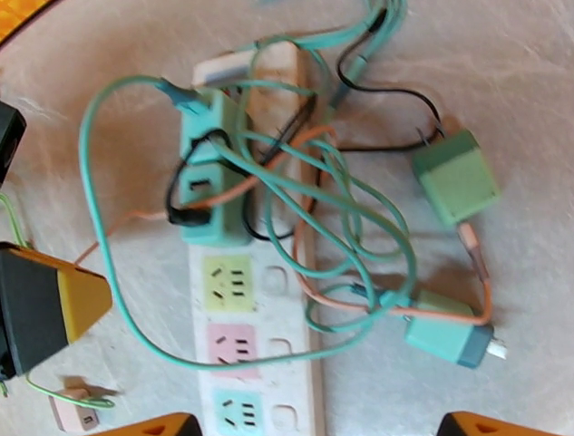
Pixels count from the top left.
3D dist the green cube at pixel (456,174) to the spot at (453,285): 6.8 centimeters.
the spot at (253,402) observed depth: 21.5 centimeters.
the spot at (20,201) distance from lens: 36.1 centimeters.
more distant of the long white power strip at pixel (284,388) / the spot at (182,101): The long white power strip at pixel (284,388).
